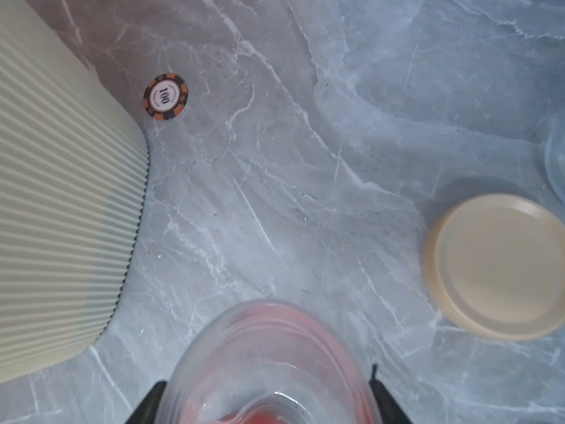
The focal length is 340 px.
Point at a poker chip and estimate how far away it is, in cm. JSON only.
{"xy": [166, 92], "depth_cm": 29.2}
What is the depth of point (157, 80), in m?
0.297
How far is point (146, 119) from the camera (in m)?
0.291
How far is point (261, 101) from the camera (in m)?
0.275
